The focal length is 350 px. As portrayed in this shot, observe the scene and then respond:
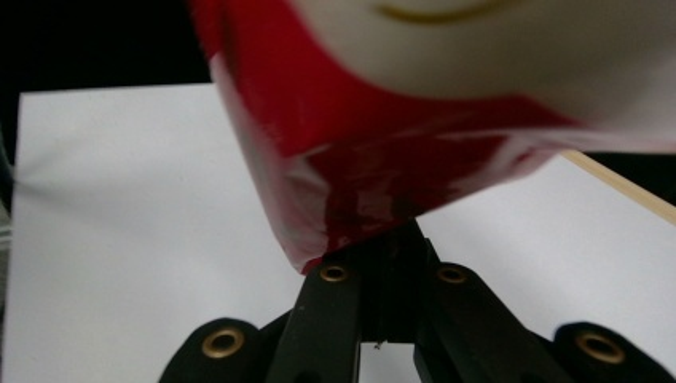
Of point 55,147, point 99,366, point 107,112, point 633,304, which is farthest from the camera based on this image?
point 107,112

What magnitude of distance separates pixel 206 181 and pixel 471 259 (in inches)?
8.48

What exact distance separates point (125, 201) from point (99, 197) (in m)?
0.019

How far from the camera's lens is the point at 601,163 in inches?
16.43

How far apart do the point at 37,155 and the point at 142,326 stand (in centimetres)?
18.9

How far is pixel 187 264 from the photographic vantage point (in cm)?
22.1

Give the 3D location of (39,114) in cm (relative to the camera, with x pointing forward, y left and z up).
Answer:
(31.3, 27.1, 7.0)

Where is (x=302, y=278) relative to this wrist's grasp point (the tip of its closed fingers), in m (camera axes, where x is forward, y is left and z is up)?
(0.113, 0.032, -0.050)

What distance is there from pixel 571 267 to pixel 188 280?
0.277 metres

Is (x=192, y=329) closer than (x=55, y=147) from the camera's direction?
Yes

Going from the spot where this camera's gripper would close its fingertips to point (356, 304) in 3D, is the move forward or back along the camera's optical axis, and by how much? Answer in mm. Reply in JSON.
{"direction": "back", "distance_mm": 48}

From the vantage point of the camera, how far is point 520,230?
11.36 inches

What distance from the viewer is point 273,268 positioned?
227mm

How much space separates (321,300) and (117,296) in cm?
18.6

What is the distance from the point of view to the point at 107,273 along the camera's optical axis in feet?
0.685

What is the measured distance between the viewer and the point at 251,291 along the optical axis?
0.694 feet

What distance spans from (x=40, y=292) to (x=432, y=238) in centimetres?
25.1

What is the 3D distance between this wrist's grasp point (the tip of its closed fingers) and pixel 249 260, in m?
0.140

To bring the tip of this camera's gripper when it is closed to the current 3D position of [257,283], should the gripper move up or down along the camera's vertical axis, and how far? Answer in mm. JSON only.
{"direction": "down", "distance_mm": 51}

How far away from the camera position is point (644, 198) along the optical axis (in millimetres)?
359

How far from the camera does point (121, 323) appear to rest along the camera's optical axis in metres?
0.187

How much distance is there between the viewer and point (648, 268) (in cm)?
27.8

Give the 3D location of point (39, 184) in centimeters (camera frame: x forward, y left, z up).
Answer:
(25.2, 21.9, 0.5)

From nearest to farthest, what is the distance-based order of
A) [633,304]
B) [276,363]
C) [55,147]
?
[276,363], [633,304], [55,147]

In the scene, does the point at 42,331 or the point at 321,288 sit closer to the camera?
the point at 321,288

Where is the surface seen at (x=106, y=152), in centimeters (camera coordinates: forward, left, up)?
(28.9, 19.4, 3.3)

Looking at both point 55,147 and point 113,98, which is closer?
point 55,147
